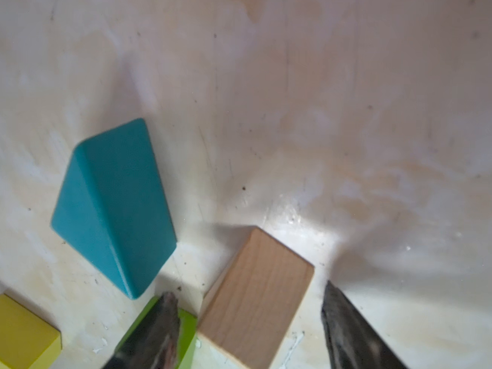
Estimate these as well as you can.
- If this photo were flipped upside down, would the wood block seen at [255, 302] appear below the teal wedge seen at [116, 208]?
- No
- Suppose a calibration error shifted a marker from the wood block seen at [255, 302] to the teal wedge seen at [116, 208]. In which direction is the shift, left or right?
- Left
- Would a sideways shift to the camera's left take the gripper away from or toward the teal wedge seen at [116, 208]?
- Toward
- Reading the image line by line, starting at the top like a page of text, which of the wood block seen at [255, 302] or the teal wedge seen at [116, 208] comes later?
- The wood block
